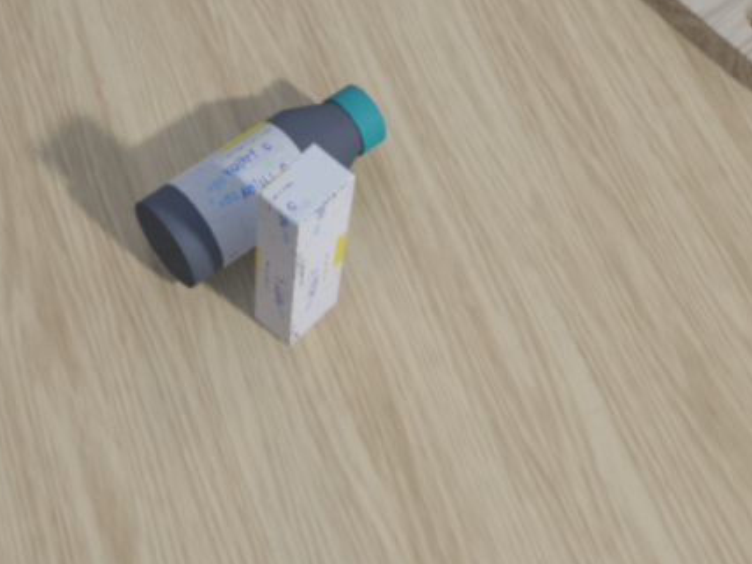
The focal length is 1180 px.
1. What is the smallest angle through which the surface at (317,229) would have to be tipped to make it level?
90°
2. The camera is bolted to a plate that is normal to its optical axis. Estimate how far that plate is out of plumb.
62°
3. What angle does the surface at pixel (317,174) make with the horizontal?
0°
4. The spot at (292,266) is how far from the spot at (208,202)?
63mm
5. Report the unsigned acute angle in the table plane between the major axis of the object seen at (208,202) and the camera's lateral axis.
41°
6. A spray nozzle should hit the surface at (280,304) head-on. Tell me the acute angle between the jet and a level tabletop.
0°
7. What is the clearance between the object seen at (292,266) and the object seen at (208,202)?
16mm
